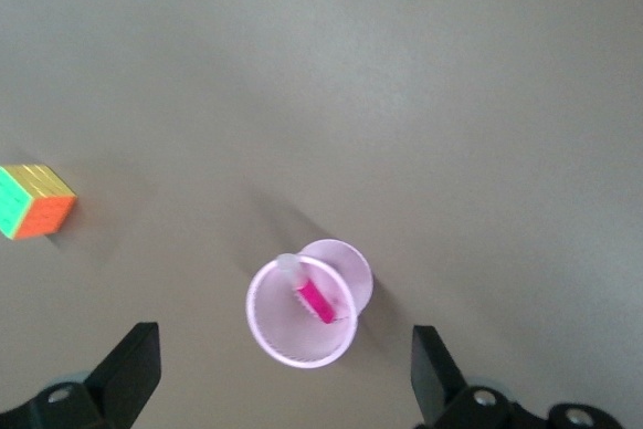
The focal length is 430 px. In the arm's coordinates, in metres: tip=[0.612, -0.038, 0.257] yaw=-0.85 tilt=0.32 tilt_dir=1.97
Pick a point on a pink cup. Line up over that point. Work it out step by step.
Pink cup: at (291, 333)
Going straight down, the gripper lands at: (382, 254)
Error right in the picture ≈ -0.075 m
Error up in the picture ≈ -0.064 m
Picture right, in the arm's axes = (cos(yaw), sin(yaw)) = (cos(-0.85), sin(-0.85)) = (0.660, -0.751)
Picture up, in the arm's axes = (-sin(yaw), cos(yaw)) = (0.751, 0.660)
Move = error right * picture right + error up * picture up = -0.075 * (0.660, -0.751) + (-0.064) * (0.751, 0.660) = (-0.098, 0.014) m
Target = tip + move = (0.612, -0.038) + (-0.098, 0.014) = (0.514, -0.024) m
Length of the move = sqrt((-0.098)^2 + 0.014^2) = 0.099 m
Lined up to begin with (within 0.02 m)? 0.099 >= 0.02, so no
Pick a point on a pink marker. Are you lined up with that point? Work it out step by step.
Pink marker: at (288, 263)
Going straight down, the gripper lands at: (382, 254)
Error right in the picture ≈ -0.055 m
Error up in the picture ≈ 0.007 m (measured in the arm's xy plane; from this camera angle, the point appears below the landing spot)
Picture right, in the arm's axes = (cos(yaw), sin(yaw)) = (cos(-0.85), sin(-0.85)) = (0.660, -0.751)
Picture up, in the arm's axes = (-sin(yaw), cos(yaw)) = (0.751, 0.660)
Move = error right * picture right + error up * picture up = -0.055 * (0.660, -0.751) + 0.007 * (0.751, 0.660) = (-0.031, 0.046) m
Target = tip + move = (0.612, -0.038) + (-0.031, 0.046) = (0.581, 0.008) m
Length of the move = sqrt((-0.031)^2 + 0.046^2) = 0.055 m
Lined up (within 0.02 m)? 0.055 >= 0.02, so no
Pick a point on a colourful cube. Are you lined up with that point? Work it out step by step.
Colourful cube: at (25, 199)
Going straight down, the gripper lands at: (382, 254)
Error right in the picture ≈ -0.374 m
Error up in the picture ≈ 0.058 m
Picture right, in the arm's axes = (cos(yaw), sin(yaw)) = (cos(-0.85), sin(-0.85)) = (0.660, -0.751)
Picture up, in the arm's axes = (-sin(yaw), cos(yaw)) = (0.751, 0.660)
Move = error right * picture right + error up * picture up = -0.374 * (0.660, -0.751) + 0.058 * (0.751, 0.660) = (-0.203, 0.319) m
Target = tip + move = (0.612, -0.038) + (-0.203, 0.319) = (0.409, 0.281) m
Length of the move = sqrt((-0.203)^2 + 0.319^2) = 0.378 m
Lined up (within 0.02 m)? 0.378 >= 0.02, so no
